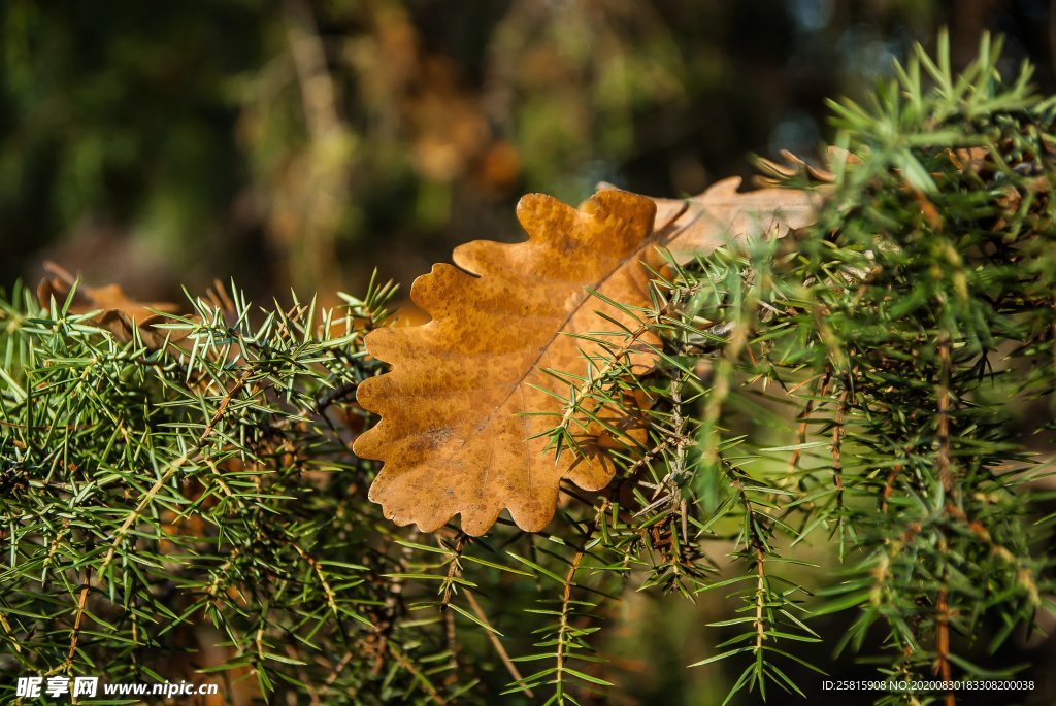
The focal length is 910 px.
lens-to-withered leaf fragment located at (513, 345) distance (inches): 7.6
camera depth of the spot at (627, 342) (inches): 7.1
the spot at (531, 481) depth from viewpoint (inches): 7.1
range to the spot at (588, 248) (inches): 7.9
